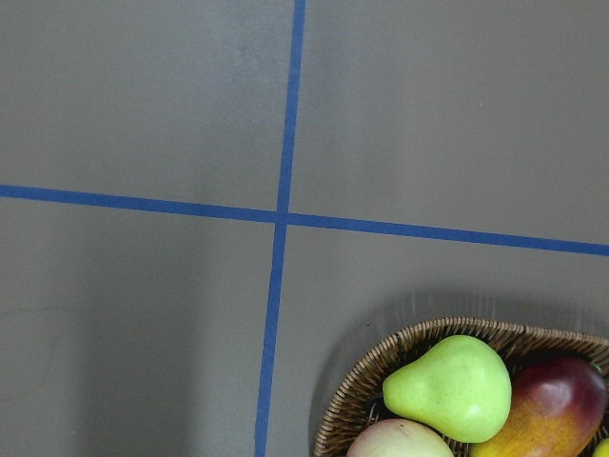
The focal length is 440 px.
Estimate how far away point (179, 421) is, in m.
0.351
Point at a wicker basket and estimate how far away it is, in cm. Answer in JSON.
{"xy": [512, 340], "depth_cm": 35.2}
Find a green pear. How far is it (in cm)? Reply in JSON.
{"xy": [455, 389], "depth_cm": 30.3}
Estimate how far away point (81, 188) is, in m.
0.360
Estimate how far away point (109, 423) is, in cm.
34.5
